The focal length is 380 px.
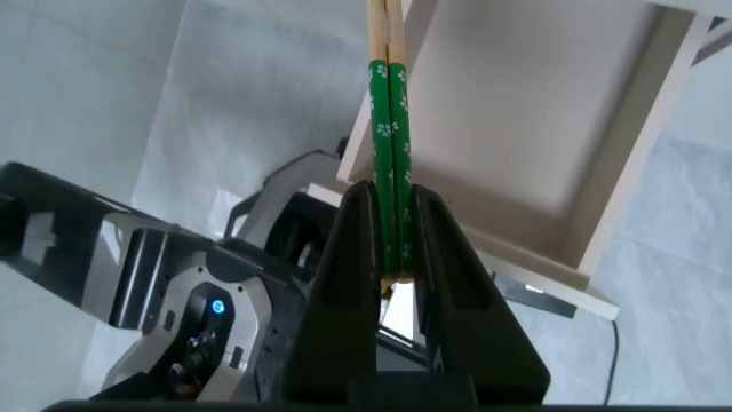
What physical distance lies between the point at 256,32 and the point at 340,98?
0.328 m

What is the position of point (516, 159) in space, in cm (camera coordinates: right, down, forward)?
(24.2, -7.3, 59.6)

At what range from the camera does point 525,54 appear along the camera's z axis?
1.907 ft

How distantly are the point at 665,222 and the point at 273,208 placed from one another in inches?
34.57

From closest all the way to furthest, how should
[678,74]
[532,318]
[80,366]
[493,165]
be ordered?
[678,74] < [493,165] < [532,318] < [80,366]

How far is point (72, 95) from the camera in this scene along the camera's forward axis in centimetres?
95.7

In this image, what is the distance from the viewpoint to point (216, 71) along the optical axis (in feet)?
3.672

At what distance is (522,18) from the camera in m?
0.578

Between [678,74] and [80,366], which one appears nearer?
[678,74]

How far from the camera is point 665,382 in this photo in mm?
889

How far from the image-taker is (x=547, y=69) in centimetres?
57.6

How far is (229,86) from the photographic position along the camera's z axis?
111.1 cm

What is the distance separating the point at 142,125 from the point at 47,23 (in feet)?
1.198

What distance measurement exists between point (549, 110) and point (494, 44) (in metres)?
0.136

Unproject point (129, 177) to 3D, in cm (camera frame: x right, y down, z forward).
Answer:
(-77.0, -9.0, 121.8)

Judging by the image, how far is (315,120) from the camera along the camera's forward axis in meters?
1.035

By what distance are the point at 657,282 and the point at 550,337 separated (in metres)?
0.275

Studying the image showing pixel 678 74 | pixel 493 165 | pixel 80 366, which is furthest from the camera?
pixel 80 366

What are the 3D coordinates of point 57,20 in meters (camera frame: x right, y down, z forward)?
(-0.712, -0.430, 0.860)

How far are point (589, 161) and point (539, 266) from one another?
239 mm

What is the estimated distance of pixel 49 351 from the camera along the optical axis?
1264 mm

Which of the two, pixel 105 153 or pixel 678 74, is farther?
pixel 105 153

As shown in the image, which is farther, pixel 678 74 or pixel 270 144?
pixel 270 144
